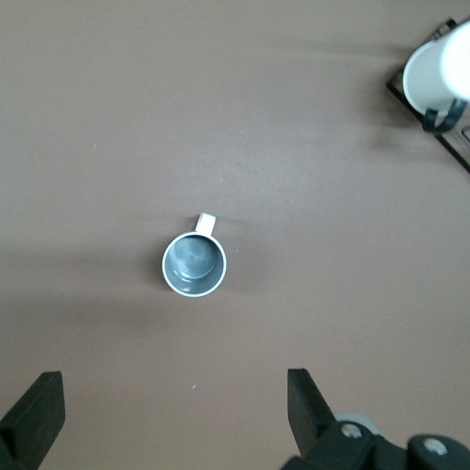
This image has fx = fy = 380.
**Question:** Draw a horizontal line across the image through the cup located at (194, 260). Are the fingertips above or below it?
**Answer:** below

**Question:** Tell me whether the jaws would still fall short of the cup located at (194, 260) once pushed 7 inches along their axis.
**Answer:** yes

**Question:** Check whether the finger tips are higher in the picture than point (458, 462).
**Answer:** yes

